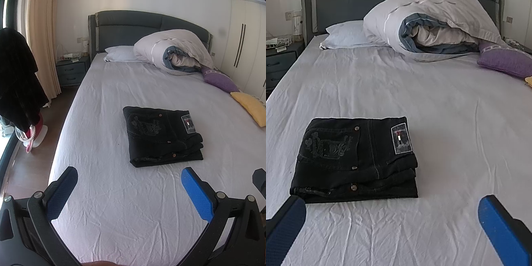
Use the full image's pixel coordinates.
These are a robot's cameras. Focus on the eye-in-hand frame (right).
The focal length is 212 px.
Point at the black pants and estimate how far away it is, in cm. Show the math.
Location: (357, 160)
Edges: (296, 161), (416, 159)
Span in pixels = √((416 - 296)² + (161 - 159)²) = 120 px
Real span ≈ 25.3 cm
Distance = focal length · real span / span in pixels = 212 · 25.3 / 120 = 44.7 cm
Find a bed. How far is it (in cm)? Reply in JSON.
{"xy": [460, 241], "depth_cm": 32.4}
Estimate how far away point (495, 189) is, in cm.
41.0
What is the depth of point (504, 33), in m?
1.87
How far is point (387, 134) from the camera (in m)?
0.51
